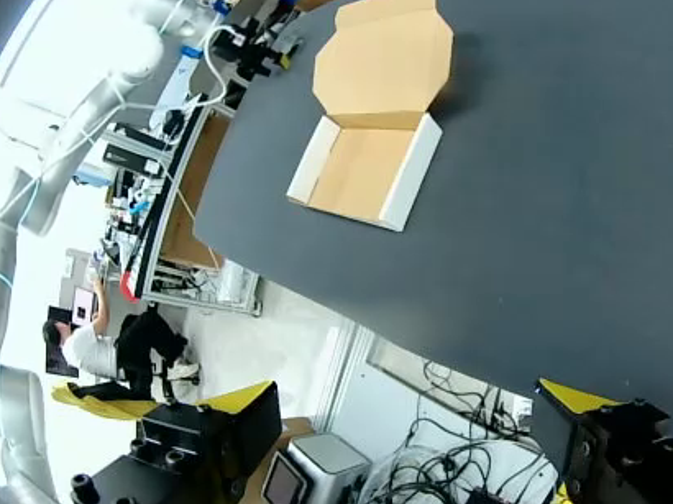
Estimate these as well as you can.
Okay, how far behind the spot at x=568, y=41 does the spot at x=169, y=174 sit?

Around 110.3 cm

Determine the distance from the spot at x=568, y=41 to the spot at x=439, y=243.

Around 31.1 cm

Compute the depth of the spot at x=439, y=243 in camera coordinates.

Around 36.1 cm

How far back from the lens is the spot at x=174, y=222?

Around 159.9 cm

